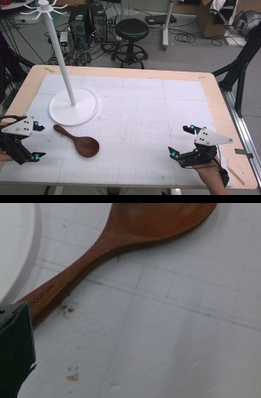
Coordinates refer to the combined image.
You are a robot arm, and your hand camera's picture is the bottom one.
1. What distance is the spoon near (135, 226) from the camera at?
~20.7 cm.
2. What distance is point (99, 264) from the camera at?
~20.9 cm.
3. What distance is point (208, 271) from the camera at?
~20.5 cm.
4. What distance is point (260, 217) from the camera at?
~21.5 cm.
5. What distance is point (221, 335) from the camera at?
~19.0 cm.
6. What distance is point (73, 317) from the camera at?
~20.1 cm.
